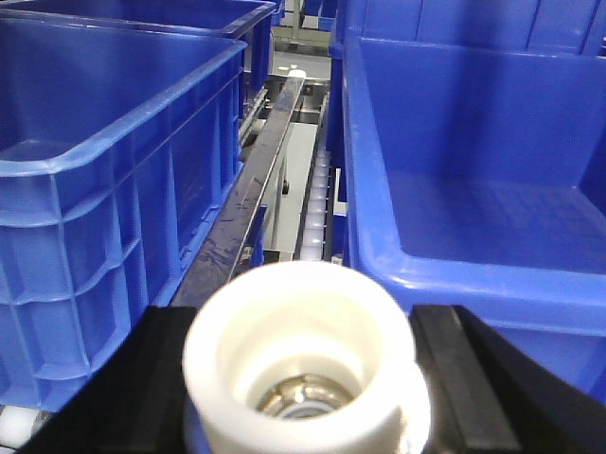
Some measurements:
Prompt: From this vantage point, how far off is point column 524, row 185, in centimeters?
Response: 61.5 cm.

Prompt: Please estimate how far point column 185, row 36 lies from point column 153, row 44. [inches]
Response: 1.7 in.

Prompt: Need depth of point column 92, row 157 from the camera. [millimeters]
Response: 239 mm.

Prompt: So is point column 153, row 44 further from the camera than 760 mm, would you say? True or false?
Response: False.

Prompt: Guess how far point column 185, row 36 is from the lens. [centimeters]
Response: 57.8 cm.

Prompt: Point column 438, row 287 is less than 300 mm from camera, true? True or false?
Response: True.

